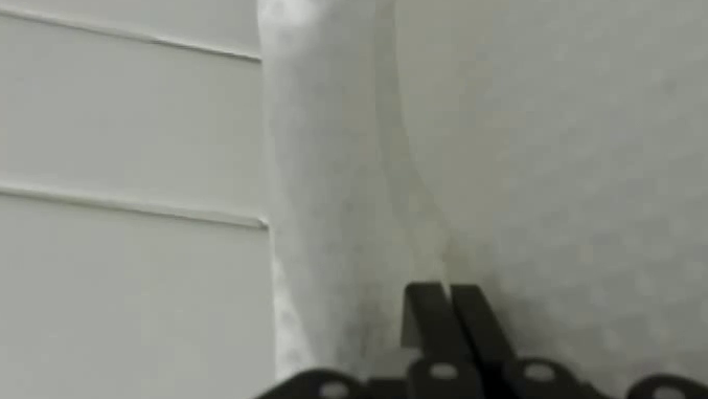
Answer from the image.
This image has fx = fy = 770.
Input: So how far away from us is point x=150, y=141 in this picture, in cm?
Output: The depth is 26.0 cm.
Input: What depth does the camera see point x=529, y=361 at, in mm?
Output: Approximately 131 mm.
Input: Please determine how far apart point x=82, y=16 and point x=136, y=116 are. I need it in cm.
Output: Roughly 5.1 cm in a straight line.
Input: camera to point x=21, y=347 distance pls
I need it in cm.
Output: Its depth is about 20.9 cm.
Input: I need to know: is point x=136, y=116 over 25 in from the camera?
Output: Nope.
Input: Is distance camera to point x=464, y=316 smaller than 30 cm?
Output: Yep.
